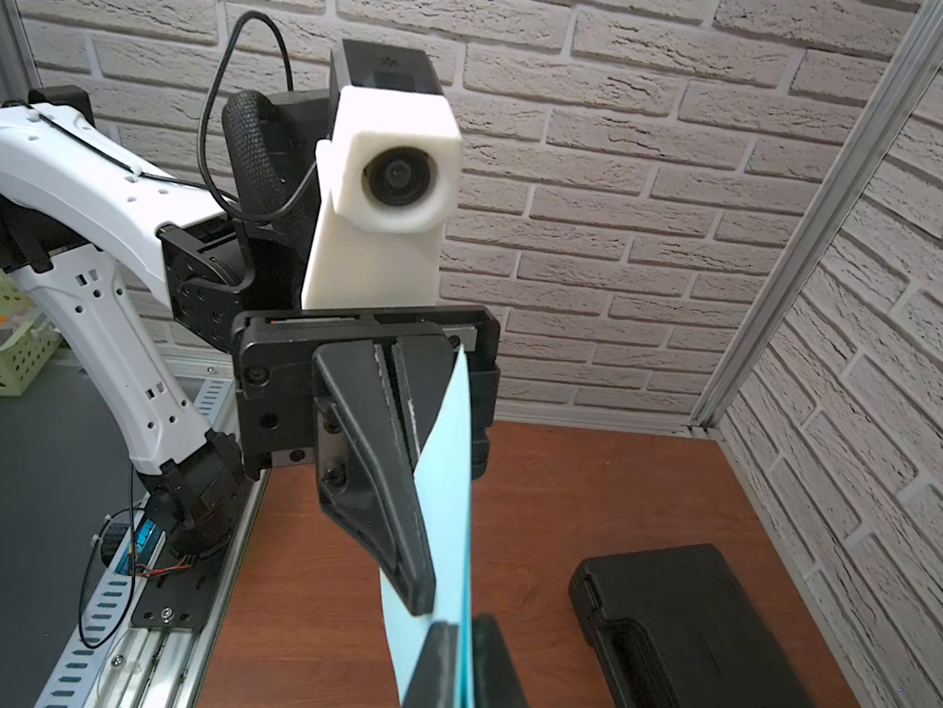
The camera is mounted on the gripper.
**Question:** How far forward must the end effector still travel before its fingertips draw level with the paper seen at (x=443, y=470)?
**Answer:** 1.4 in

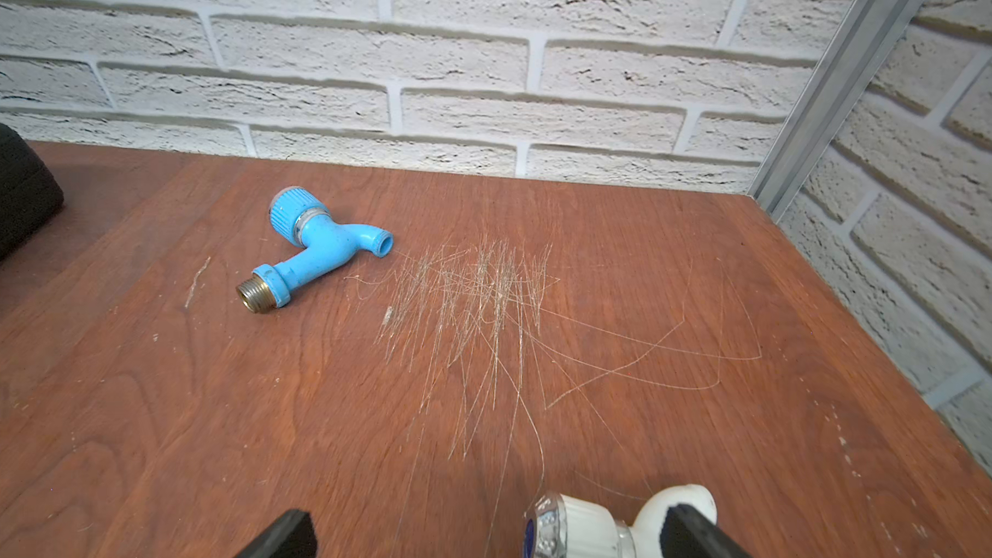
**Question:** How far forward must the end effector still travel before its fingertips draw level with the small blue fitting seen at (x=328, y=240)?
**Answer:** 7.4 in

